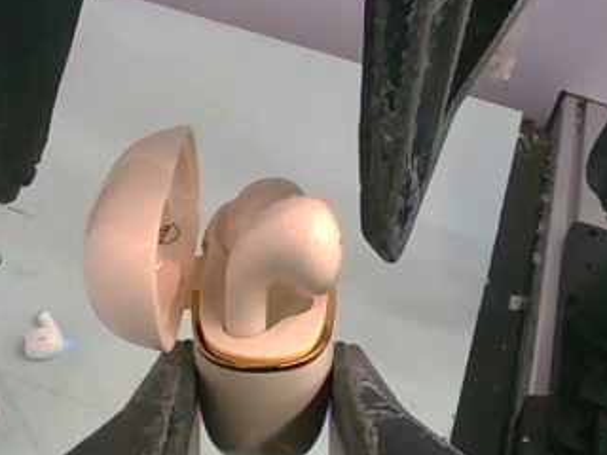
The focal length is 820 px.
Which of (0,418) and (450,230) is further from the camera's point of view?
(450,230)

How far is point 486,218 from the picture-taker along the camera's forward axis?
54.8 centimetres

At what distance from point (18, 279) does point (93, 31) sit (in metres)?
0.311

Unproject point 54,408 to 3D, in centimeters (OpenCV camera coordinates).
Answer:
(-11.2, 8.2, 36.1)

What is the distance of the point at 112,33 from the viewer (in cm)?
67.1

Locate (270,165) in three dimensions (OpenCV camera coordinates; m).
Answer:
(-0.023, -0.041, 0.552)

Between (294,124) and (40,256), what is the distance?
0.233 m

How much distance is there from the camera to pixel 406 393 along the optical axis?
1.337 ft

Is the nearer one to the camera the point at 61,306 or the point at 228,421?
the point at 228,421

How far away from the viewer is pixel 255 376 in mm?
119

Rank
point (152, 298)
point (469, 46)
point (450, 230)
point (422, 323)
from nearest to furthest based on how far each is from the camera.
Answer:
point (152, 298)
point (469, 46)
point (422, 323)
point (450, 230)

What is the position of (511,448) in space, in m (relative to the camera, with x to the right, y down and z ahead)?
(0.101, 0.108, 0.395)

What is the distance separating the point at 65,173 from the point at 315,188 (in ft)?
0.524

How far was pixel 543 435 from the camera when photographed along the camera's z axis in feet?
1.300

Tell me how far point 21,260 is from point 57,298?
0.036 metres

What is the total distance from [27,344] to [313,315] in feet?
0.963

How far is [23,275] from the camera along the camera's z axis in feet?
1.398

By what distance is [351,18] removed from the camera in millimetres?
733

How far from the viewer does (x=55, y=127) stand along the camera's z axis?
54.2 centimetres

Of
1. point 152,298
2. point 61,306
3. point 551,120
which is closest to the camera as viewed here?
point 152,298

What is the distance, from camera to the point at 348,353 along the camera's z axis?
136 millimetres
